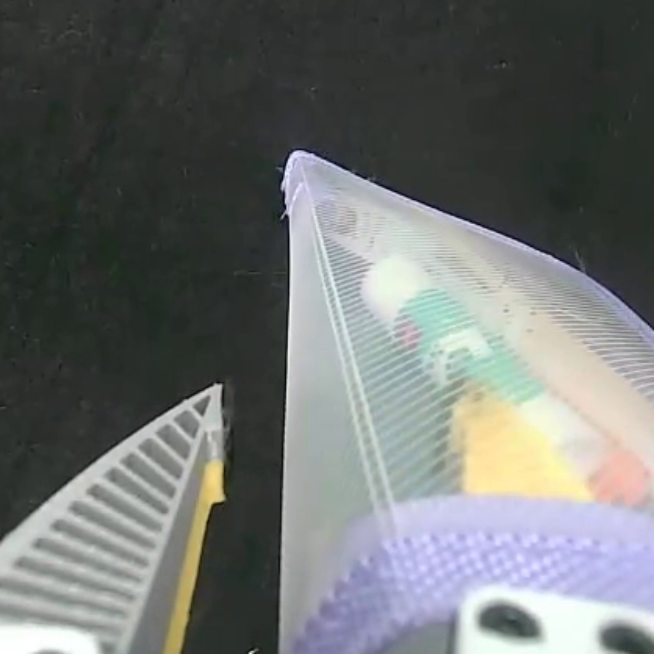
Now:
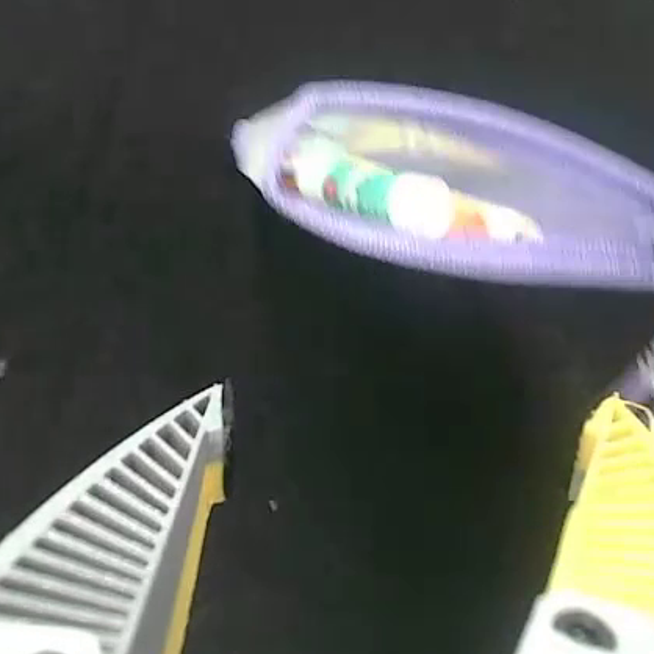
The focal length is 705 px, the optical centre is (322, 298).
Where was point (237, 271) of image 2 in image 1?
[252, 265]
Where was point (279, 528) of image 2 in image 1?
[260, 620]
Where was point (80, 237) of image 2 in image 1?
[38, 184]
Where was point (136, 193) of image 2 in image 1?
[123, 123]
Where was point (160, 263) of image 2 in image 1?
[147, 240]
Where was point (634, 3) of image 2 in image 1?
out of view
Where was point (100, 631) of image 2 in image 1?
on the gripper
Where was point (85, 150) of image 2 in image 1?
[53, 40]
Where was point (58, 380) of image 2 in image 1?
out of view
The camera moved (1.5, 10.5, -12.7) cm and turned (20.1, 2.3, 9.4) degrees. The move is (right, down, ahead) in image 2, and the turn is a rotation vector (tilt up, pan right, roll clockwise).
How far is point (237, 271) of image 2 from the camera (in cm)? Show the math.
In image 1: (252, 265)
Lens distortion: small
Corrected for the turn = (252, 265) rotated by (-20.1, -2.3, -9.4) degrees = (235, 534)
Parallax in y = 534 − 271 = 263 px
Pixels from centre = 534 − 298 = 236 px
Depth = (focal length × move down − pixels from centre × move ahead) / parallax = (705 × 10.5 − 236 × (-12.7)) / 263 = (7402.5 − (-2997.2)) / 263 = 10399.7 / 263 = 39.5 cm
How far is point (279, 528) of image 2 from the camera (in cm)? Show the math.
In image 1: (260, 620)
Lens distortion: small
Corrected for the turn = (260, 620) rotated by (-20.1, -2.3, -9.4) degrees = (303, 1006)
Parallax in y = 1006 − 528 = 478 px
Pixels from centre = 1006 − 298 = 708 px
Depth = (focal length × move down − pixels from centre × move ahead) / parallax = (705 × 10.5 − 708 × (-12.7)) / 478 = (7402.5 − (-8991.6)) / 478 = 16394.1 / 478 = 34.3 cm
